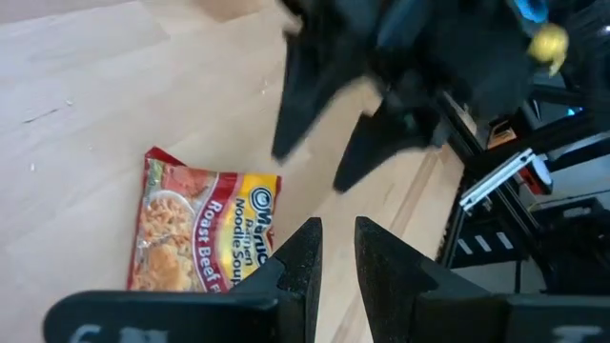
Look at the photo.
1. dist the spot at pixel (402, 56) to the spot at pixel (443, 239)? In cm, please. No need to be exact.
37 cm
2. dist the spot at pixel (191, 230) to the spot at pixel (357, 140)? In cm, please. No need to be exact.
15 cm
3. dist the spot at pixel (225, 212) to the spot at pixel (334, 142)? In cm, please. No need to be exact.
20 cm
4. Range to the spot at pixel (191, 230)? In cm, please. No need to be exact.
24 cm
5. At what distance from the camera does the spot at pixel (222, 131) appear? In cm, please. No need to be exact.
31 cm
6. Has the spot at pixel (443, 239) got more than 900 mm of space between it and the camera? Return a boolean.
false
